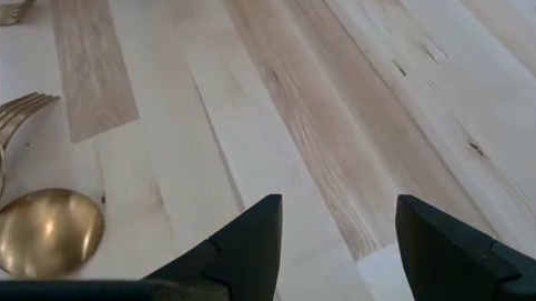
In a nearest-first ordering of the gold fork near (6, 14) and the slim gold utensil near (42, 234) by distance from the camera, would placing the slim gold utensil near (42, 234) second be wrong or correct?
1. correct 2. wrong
2.

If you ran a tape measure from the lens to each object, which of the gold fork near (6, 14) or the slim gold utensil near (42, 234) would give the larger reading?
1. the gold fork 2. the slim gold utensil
1.

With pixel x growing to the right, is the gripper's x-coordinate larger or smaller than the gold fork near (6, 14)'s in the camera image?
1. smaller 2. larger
2.

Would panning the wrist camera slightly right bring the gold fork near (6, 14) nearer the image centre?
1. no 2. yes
1.

